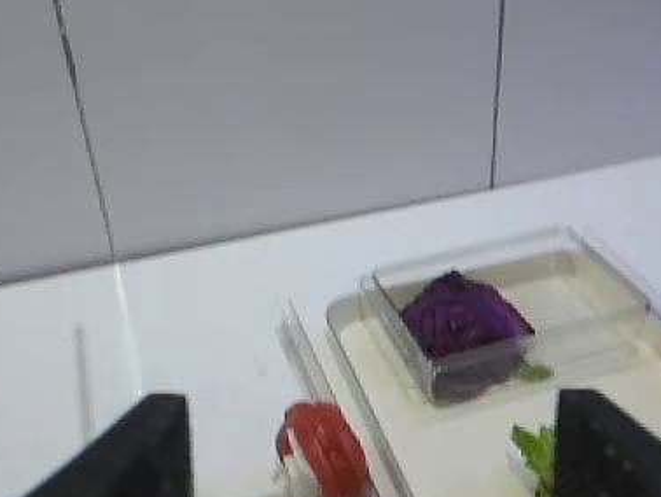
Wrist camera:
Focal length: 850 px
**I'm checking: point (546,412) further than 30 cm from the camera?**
yes

